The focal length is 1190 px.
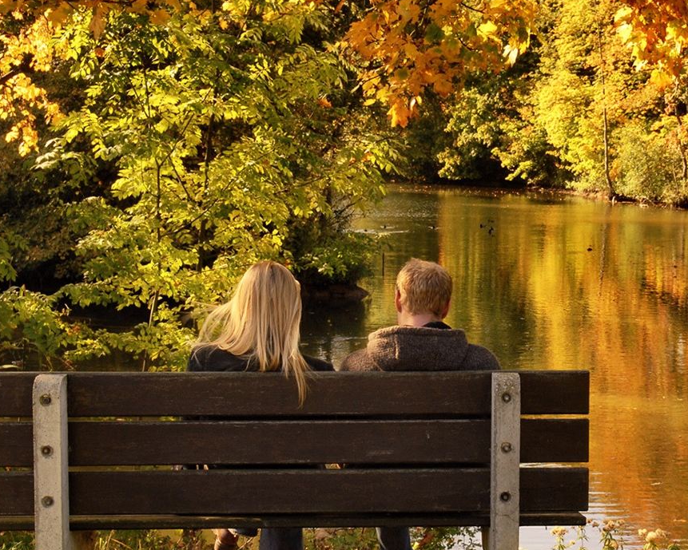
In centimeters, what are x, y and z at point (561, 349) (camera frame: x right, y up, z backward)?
(337, -115, -1843)

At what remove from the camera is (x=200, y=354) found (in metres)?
4.51

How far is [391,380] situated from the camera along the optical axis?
4.02 metres

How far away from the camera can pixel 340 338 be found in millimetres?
20071

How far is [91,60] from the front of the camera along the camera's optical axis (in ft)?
35.5

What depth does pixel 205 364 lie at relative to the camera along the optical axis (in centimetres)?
448

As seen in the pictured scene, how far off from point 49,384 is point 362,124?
15.5 metres

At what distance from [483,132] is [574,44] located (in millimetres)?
11606

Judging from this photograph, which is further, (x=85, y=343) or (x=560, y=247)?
(x=560, y=247)

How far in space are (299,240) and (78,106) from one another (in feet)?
15.4

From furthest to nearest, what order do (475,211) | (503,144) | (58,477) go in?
(503,144)
(475,211)
(58,477)

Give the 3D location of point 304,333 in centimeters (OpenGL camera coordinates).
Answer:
(-68, -102, -2073)

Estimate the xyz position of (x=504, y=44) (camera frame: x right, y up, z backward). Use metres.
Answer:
(1.16, 1.67, -8.64)

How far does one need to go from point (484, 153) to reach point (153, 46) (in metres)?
59.9

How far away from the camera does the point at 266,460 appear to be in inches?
160

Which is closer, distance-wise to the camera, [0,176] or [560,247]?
[0,176]

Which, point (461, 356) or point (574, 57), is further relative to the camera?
point (574, 57)

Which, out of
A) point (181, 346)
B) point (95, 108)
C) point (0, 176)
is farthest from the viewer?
point (0, 176)

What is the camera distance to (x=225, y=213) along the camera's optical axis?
1139 cm

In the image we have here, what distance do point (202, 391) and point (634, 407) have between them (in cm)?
1151

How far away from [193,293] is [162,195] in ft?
3.52

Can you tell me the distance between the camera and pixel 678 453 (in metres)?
12.5

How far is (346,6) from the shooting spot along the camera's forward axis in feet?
76.2
